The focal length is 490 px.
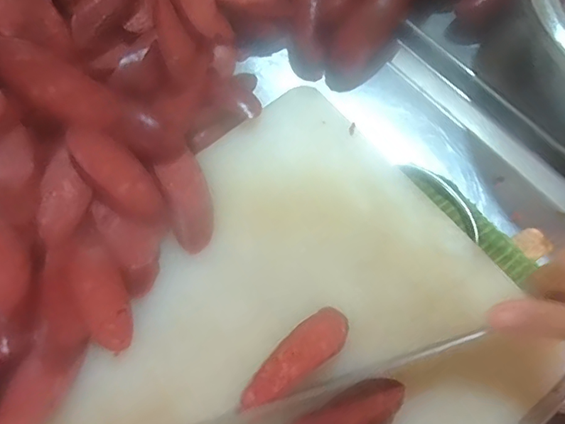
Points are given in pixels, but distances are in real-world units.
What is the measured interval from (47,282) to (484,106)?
366mm

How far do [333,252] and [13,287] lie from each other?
0.726 ft

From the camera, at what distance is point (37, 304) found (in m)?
0.33

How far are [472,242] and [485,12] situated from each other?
209 mm

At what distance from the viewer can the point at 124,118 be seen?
37.2 centimetres

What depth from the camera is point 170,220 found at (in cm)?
37.4

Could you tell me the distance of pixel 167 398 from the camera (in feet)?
1.07

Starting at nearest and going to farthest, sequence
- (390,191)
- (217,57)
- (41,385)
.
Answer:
(41,385) → (390,191) → (217,57)

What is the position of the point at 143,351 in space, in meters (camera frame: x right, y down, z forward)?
(-0.096, 0.097, 0.343)

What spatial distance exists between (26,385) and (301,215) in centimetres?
22.1

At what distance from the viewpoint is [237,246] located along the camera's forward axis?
375mm

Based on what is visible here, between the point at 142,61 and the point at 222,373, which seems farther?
the point at 142,61

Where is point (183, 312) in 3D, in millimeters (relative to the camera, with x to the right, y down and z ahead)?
(-71, 72, 355)

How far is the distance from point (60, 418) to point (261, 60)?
1.092ft

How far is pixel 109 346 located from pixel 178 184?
0.13 meters

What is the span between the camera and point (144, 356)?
0.34 m

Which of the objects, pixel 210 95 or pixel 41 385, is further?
pixel 210 95

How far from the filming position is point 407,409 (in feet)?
1.04

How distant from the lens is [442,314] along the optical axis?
1.129 feet

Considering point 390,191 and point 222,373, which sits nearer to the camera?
point 222,373

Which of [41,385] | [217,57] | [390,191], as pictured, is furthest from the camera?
[217,57]

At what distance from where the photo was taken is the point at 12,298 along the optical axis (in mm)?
326

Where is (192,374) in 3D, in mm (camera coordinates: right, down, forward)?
(-60, 110, 334)
